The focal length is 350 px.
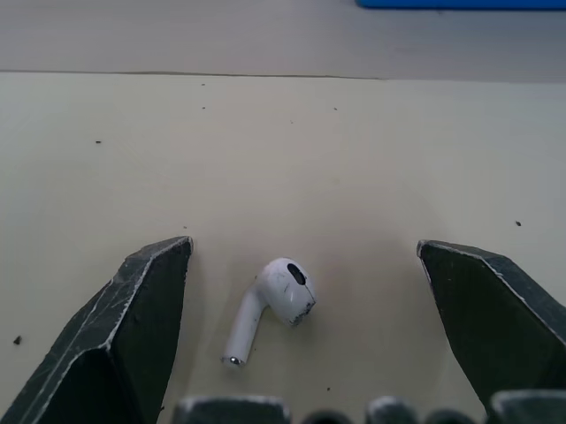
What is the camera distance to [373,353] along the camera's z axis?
8.7cm

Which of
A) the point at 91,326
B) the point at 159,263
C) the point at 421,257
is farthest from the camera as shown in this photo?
the point at 421,257

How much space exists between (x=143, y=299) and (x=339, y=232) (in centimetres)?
5.8

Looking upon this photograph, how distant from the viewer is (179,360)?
0.085 m

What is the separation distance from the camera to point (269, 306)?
9.4 cm

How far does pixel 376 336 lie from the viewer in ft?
0.293

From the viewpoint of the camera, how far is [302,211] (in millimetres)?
109

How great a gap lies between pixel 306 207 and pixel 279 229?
0.039ft

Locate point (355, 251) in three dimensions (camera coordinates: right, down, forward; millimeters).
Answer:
(21, 11, 101)

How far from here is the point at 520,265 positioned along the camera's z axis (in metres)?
0.098

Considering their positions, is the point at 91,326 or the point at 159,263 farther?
the point at 159,263

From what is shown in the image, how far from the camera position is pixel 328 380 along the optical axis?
0.084m

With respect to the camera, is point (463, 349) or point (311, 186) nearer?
point (463, 349)

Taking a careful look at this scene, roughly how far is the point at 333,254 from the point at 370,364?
3.0 cm

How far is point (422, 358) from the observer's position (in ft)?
0.281

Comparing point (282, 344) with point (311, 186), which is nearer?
point (282, 344)

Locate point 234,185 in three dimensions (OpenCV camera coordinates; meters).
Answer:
(-0.016, -0.009, 0.113)

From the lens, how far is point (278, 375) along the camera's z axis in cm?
8.5

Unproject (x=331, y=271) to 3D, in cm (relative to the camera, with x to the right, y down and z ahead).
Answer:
(1.3, 1.7, 9.7)

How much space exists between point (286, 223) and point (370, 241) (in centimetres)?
2.6

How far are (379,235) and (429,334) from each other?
3.0 cm

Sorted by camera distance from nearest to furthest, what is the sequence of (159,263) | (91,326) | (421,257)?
1. (91,326)
2. (159,263)
3. (421,257)

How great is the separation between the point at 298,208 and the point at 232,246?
0.024 metres
